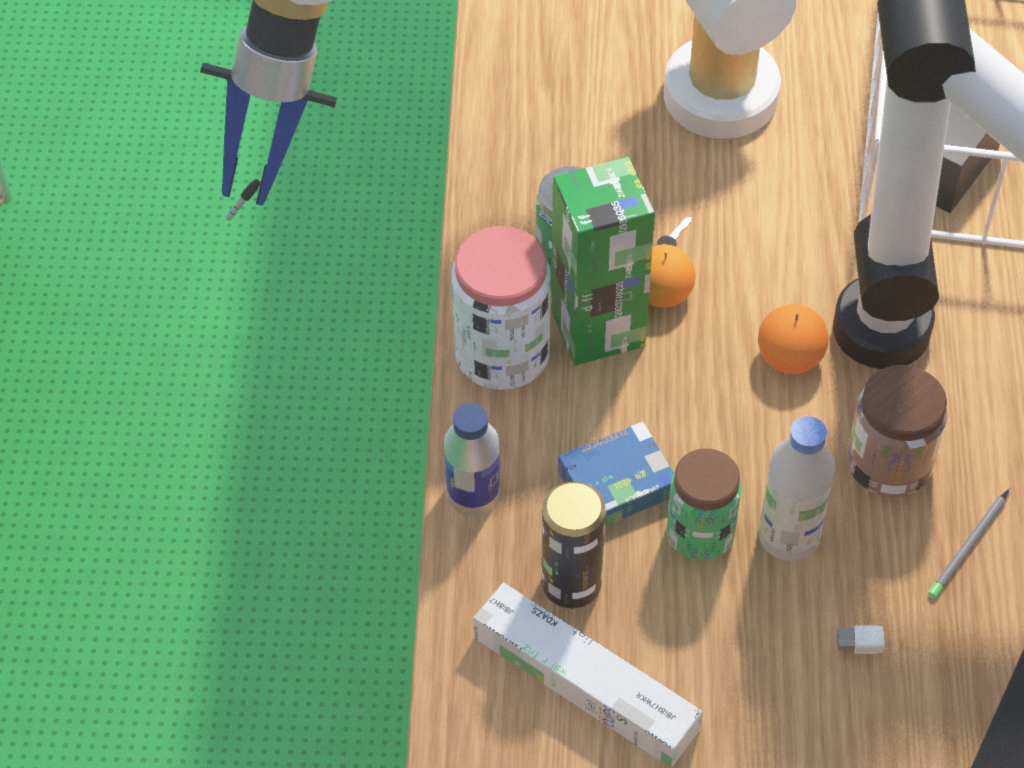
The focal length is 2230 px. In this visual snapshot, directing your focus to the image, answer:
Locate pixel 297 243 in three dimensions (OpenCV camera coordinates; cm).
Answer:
(-29.9, -19.6, 310.1)

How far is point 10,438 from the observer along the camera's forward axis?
9.585 feet

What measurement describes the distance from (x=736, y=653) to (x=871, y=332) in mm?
348

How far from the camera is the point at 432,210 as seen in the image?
3.132 metres

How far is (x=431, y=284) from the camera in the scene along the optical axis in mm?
3059

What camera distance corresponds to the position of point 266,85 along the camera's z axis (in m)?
1.988

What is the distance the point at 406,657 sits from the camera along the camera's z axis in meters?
2.737

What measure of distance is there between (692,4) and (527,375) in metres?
0.400

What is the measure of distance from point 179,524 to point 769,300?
39.66 inches

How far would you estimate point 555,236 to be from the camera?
6.646 ft

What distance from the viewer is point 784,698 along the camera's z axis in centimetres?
190.5

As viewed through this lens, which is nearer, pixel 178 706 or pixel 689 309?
pixel 689 309

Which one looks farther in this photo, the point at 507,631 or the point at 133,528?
the point at 133,528

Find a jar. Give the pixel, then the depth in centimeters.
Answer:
(501, 307), 198.0 centimeters

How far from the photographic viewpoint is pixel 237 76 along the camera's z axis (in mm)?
2001

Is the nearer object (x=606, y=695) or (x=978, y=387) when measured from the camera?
(x=606, y=695)

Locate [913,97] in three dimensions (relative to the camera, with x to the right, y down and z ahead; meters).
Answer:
(0.323, -0.230, 1.789)

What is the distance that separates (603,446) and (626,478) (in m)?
0.040
